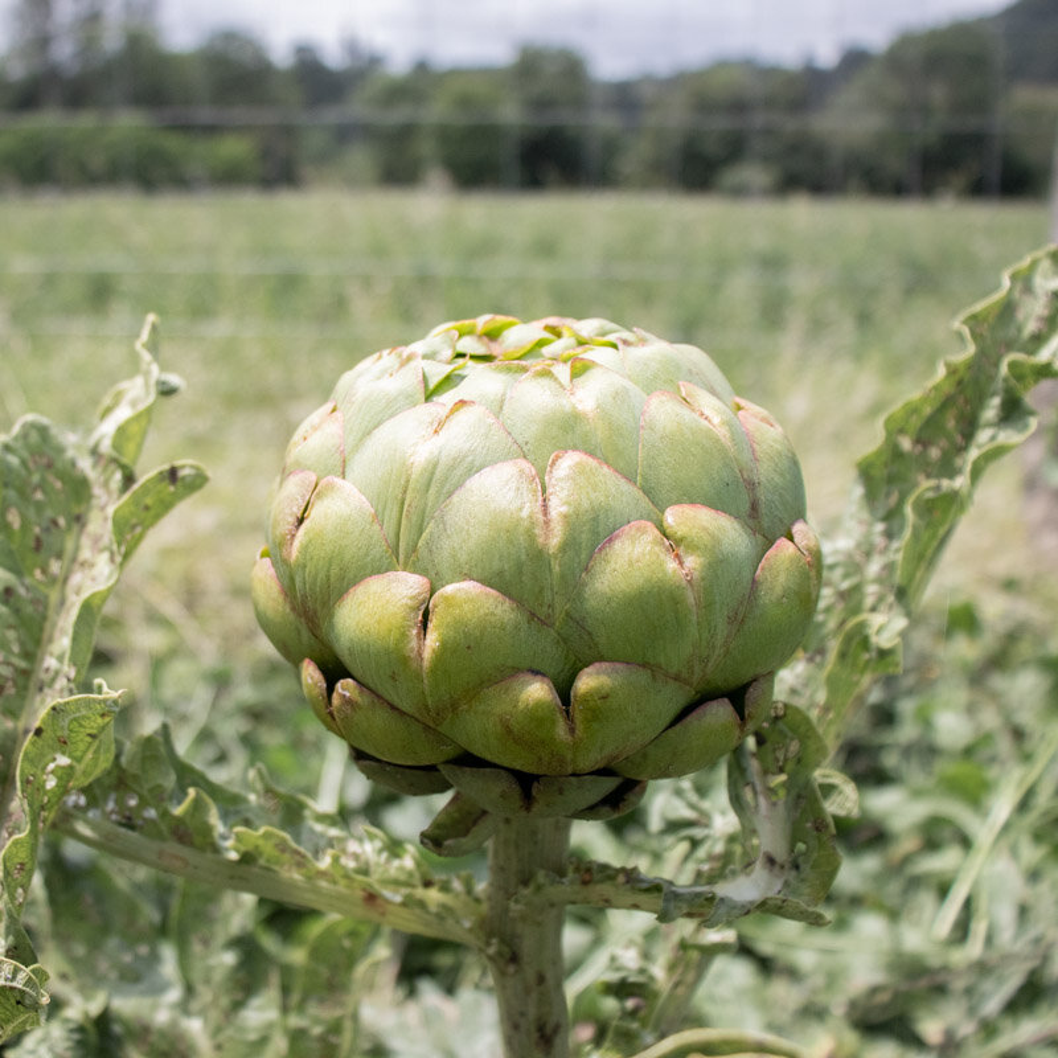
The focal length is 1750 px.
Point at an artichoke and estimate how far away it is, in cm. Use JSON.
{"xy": [538, 562], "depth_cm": 30.3}
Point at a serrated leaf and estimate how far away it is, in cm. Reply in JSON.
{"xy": [266, 844], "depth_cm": 34.2}
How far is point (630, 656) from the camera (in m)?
0.30
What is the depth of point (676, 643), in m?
0.30
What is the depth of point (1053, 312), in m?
0.39
